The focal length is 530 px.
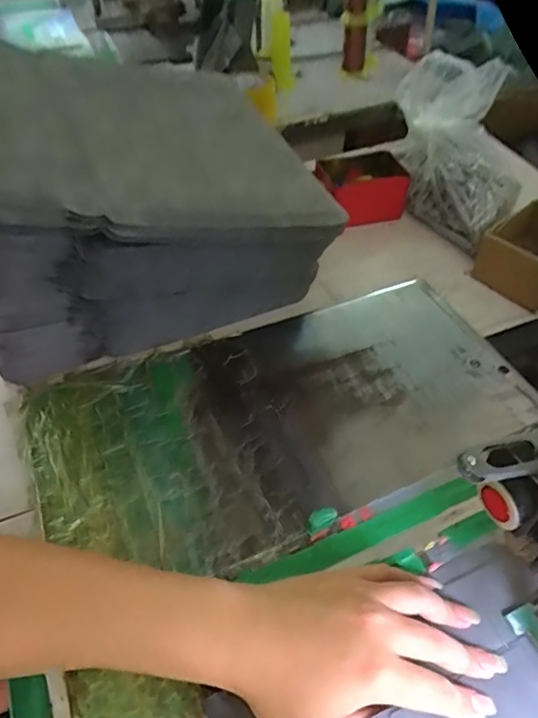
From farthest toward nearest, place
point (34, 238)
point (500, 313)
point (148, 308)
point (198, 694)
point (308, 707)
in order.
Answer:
point (500, 313) → point (148, 308) → point (34, 238) → point (198, 694) → point (308, 707)

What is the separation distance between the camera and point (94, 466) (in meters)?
0.45

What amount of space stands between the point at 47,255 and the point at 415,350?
14.09 inches

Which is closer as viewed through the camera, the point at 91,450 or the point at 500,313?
the point at 91,450

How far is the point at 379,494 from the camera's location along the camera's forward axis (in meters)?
0.43

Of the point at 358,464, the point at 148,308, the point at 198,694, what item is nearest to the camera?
the point at 198,694

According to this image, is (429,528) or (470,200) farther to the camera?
(470,200)

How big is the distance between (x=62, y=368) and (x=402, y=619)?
1.312 ft

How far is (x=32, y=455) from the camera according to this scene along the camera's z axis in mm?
461

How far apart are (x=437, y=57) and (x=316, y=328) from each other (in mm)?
457

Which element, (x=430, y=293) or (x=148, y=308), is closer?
(x=148, y=308)

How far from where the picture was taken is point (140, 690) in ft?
1.14

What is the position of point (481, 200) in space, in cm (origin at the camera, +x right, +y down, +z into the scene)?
(25.9, -19.3, 64.6)

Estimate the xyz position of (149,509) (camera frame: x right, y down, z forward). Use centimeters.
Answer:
(-9.7, 12.2, 43.0)

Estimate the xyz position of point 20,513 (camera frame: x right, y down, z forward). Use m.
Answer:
(-0.207, 0.128, 0.442)

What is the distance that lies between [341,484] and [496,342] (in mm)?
258

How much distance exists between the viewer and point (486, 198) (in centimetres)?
64.6

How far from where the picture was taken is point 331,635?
12.04 inches

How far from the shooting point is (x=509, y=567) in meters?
0.39

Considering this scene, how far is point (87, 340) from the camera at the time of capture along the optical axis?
0.53m

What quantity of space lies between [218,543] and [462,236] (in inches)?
19.31

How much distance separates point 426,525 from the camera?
416 mm

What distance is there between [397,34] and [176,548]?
4.752ft
